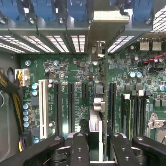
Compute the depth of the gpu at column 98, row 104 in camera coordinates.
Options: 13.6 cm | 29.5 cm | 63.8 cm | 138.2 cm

13.6 cm

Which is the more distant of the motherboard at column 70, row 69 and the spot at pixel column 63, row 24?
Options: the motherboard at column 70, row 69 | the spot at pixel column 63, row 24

the motherboard at column 70, row 69

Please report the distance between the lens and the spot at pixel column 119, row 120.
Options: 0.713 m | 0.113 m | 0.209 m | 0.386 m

0.209 m

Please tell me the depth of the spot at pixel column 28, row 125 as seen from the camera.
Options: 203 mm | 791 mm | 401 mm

203 mm

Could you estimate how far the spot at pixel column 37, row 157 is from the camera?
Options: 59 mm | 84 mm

84 mm

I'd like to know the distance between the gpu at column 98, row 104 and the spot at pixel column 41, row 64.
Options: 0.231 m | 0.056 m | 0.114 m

0.114 m

